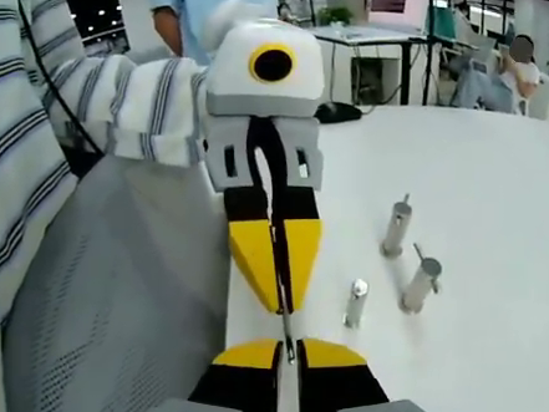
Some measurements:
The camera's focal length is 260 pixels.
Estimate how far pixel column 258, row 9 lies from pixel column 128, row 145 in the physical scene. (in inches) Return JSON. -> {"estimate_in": 7.2}
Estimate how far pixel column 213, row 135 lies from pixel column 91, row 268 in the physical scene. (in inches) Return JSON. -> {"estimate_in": 5.9}
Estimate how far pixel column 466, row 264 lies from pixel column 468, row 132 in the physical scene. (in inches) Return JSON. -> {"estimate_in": 15.4}
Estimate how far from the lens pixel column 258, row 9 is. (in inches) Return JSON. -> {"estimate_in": 5.8}
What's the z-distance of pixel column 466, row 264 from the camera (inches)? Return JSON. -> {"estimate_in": 9.4}
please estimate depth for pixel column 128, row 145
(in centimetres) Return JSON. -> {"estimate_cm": 24.0}
